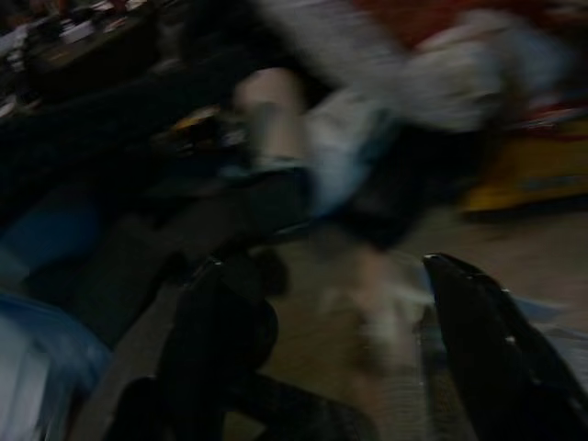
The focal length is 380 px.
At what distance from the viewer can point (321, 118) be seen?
23.2 cm

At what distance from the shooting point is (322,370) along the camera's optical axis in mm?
173

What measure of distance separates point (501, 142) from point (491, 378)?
173mm

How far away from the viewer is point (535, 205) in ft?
0.687

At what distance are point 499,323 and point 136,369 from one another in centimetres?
6.9

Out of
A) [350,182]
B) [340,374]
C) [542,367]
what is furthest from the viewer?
[350,182]

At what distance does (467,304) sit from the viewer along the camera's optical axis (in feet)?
0.286

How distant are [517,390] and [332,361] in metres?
0.116

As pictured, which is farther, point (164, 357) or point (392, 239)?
point (392, 239)

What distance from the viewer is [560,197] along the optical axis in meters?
0.206

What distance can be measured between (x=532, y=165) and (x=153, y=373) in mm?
216

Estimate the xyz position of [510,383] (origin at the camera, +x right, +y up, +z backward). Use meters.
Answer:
(0.040, -0.030, -0.069)

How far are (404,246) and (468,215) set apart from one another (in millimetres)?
42

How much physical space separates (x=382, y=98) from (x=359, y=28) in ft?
0.151

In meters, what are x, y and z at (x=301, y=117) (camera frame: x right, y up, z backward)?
(0.003, 0.066, -0.243)

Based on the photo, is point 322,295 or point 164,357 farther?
point 322,295

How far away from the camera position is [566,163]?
0.664 feet

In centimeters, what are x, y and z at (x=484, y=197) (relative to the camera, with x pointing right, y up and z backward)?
(10.6, 1.2, -21.2)

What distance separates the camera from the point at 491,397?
75mm

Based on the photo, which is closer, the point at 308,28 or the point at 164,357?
the point at 164,357

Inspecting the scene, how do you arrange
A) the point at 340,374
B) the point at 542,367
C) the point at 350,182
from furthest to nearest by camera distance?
the point at 350,182
the point at 340,374
the point at 542,367

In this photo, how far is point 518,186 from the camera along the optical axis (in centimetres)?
20.8

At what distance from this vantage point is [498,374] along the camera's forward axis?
2.87 inches
